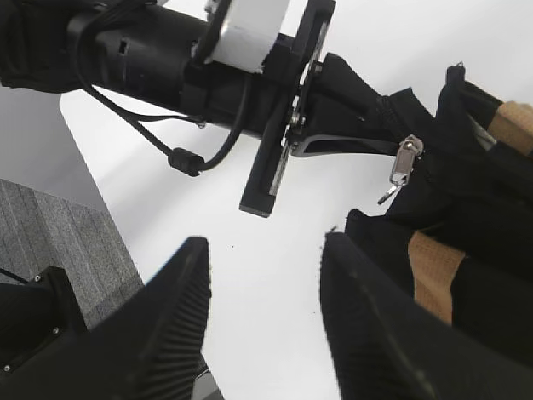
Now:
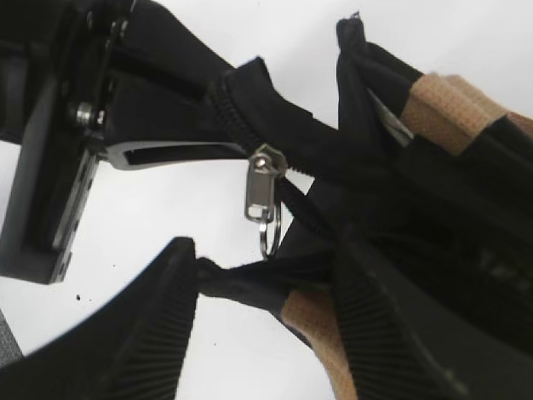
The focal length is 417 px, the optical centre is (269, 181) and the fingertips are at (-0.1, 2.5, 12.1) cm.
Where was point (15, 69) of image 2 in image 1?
[269, 91]
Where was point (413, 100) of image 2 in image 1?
[498, 116]
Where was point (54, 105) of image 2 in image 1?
[284, 112]
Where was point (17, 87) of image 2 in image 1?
[267, 101]
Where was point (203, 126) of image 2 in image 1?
[368, 126]
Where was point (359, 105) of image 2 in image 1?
[459, 119]
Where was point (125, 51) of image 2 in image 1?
[321, 83]
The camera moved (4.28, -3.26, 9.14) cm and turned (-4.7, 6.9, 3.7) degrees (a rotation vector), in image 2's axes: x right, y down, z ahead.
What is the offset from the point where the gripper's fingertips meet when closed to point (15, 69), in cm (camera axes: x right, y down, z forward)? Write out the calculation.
Same point in image 1: (269, 91)
Lens distortion: small
Corrected for the turn = (269, 91) rotated by (4.7, -6.9, -3.7) degrees = (211, 55)
Parallax in x = 211 - 15 = 196 px
Pixels from centre = 211 - 269 = -58 px
Depth = (focal length * move right - pixels from centre * move ahead) / parallax = (417 * 4.28 - (-58) * 9.14) / 196 = (1784.76 - (-530.12)) / 196 = 2314.88 / 196 = 11.8 cm
Right of the camera = (x - centre x) * depth / focal length = (15 - 269) * 11.8 / 417 = -7.2 cm
Down from the camera = (y - centre y) * depth / focal length = (69 - 181) * 11.8 / 417 = -3.2 cm
Offset = (right, down, depth) - fingertips = (-7.2, -3.2, 11.8) - (-0.1, 2.5, 12.1) = (-7.1, -5.7, -0.3) cm
Would closing now pinch that exact spot? no
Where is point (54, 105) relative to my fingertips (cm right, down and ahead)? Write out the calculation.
Same point in image 1: (284, 112)
Lens distortion: small
Corrected for the turn = (284, 112) rotated by (4.7, -6.9, -3.7) degrees = (228, 77)
Parallax in x = 228 - 54 = 174 px
Pixels from centre = 228 - 269 = -41 px
Depth = (focal length * move right - pixels from centre * move ahead) / parallax = (417 * 4.28 - (-41) * 9.14) / 174 = (1784.76 - (-374.74)) / 174 = 2159.5 / 174 = 12.4 cm
Right of the camera = (x - centre x) * depth / focal length = (54 - 269) * 12.4 / 417 = -6.4 cm
Down from the camera = (y - centre y) * depth / focal length = (105 - 181) * 12.4 / 417 = -2.3 cm
Offset = (right, down, depth) - fingertips = (-6.4, -2.3, 12.4) - (-0.1, 2.5, 12.1) = (-6.3, -4.8, 0.3) cm
Would closing now pinch that exact spot? no
